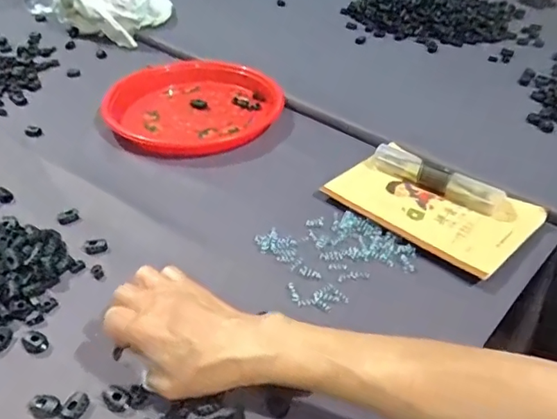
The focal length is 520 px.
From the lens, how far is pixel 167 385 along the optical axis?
358 millimetres

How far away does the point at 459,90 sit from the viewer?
3.562 ft

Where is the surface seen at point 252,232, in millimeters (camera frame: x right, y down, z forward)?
(-28, 25, 554)

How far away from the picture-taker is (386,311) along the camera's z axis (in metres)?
0.488

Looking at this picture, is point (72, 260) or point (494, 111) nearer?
point (72, 260)

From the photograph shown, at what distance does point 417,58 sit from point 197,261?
0.724m

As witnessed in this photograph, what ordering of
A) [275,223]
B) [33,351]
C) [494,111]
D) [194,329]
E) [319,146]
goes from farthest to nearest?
[494,111], [319,146], [275,223], [33,351], [194,329]

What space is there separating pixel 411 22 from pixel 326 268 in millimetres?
675

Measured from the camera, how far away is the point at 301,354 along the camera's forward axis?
1.125 feet

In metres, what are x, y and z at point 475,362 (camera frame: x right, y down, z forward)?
(0.125, 0.097, 0.328)

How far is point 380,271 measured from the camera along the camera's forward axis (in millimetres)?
523

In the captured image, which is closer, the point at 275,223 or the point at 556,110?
the point at 275,223

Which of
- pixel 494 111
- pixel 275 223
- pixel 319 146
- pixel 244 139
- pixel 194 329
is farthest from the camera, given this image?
pixel 494 111

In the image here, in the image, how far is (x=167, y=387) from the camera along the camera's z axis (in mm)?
358

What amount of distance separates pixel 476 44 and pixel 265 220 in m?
0.642

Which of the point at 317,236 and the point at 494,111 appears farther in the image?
the point at 494,111

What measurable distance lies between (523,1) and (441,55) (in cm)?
32.0

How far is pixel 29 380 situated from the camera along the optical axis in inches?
16.40

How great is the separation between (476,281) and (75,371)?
374mm

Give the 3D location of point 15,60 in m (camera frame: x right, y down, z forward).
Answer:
(-0.472, -0.267, 0.926)

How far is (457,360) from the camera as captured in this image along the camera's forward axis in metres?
0.331

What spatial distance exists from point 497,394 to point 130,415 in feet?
0.851

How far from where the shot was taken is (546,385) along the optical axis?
30.6cm
